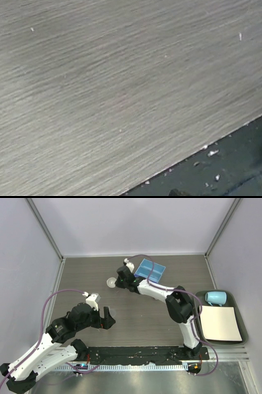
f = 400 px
3D distance between the surface at (x=110, y=88) and the surface at (x=240, y=77): 17 cm
depth to the surface at (x=110, y=88): 38 cm
which farther the surface at (x=238, y=104) or the surface at (x=23, y=37): the surface at (x=238, y=104)
distance camera to the surface at (x=125, y=190): 38 cm
estimated depth of the surface at (x=240, y=77): 48 cm
